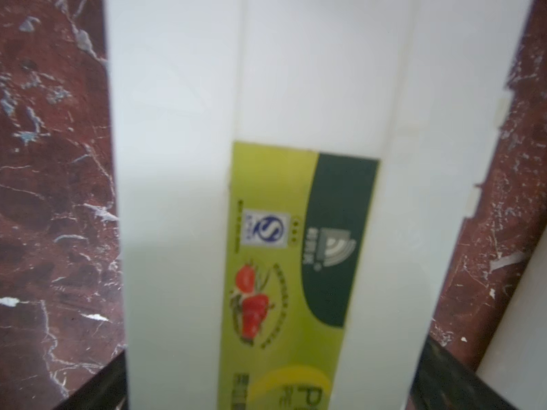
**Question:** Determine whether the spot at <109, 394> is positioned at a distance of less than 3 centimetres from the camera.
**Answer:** nope

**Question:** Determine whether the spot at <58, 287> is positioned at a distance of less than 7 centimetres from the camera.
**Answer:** nope

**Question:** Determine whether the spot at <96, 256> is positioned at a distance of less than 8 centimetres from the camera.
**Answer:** nope

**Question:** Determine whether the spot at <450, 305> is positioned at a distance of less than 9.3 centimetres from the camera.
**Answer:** nope

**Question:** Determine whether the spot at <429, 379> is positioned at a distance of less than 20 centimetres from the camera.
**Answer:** yep

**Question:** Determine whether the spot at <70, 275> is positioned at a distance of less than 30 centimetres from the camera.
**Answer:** yep

